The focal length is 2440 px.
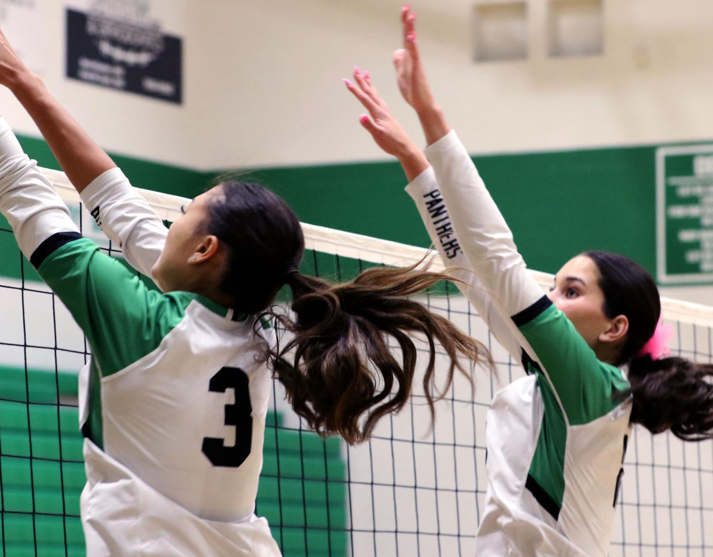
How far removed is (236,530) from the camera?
411 cm

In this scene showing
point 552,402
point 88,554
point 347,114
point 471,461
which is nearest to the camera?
point 88,554

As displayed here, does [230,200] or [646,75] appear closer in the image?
[230,200]

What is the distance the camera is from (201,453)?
4.04 metres

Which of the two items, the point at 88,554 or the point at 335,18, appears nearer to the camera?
the point at 88,554

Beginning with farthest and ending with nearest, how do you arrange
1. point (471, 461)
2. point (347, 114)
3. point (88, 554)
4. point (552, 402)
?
point (347, 114)
point (471, 461)
point (552, 402)
point (88, 554)

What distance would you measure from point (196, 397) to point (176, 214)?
8.97 ft

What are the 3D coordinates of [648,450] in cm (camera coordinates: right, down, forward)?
(209, 124, 1758)

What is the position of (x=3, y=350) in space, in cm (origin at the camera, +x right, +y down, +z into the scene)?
(-236, 48, 1627)

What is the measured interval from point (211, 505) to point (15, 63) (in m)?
0.92

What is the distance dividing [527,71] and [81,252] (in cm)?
1503

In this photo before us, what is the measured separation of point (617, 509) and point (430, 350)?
12.4 metres

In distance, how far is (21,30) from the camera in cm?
1707

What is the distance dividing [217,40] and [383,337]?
52.6 feet

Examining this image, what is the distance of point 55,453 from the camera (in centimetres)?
1668

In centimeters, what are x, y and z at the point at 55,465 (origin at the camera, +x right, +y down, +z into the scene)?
(-214, 133, 1733)

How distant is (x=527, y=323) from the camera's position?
5.05 metres

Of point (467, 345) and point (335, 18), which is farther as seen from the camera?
point (335, 18)

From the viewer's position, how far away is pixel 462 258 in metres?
5.79

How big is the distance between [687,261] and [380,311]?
13510 mm

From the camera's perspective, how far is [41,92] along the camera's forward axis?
4.39m

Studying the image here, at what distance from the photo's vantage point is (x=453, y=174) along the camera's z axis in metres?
5.27

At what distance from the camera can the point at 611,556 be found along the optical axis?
1665 centimetres
